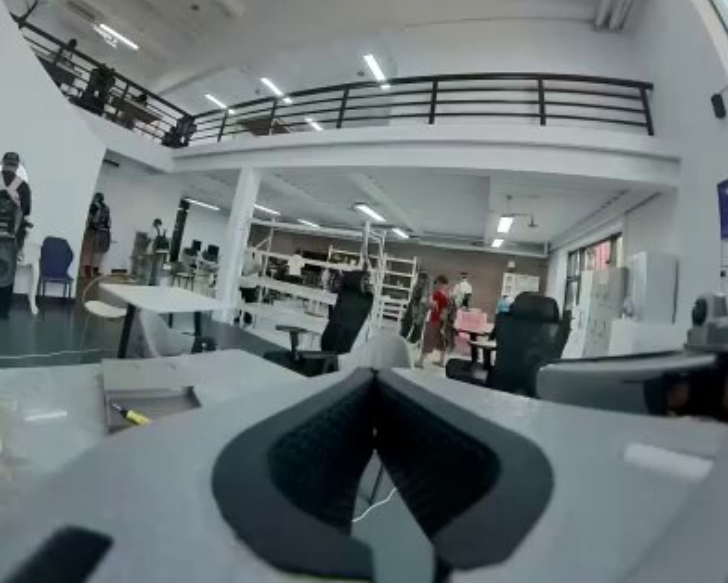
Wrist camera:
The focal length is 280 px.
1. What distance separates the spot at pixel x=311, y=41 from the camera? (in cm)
~403.3 centimetres
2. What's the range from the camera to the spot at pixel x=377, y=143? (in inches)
~120.6 inches
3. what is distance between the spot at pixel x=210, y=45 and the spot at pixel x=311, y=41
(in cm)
~321.4 centimetres
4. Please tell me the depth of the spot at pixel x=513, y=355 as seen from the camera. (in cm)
~198.6 centimetres
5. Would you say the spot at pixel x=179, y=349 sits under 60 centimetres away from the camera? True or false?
false
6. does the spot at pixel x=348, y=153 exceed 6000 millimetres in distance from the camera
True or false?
false
